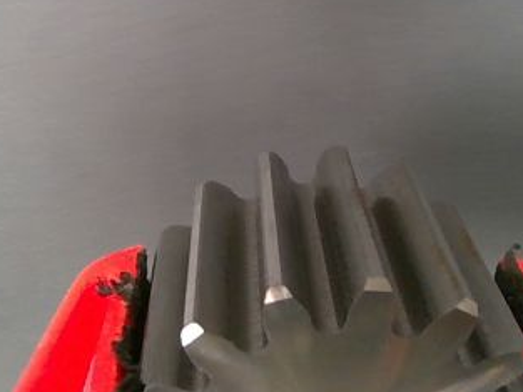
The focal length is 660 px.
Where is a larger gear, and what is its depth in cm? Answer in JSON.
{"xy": [335, 362], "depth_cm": 7.1}
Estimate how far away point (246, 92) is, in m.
0.141
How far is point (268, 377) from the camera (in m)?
0.071
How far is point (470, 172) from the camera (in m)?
0.144
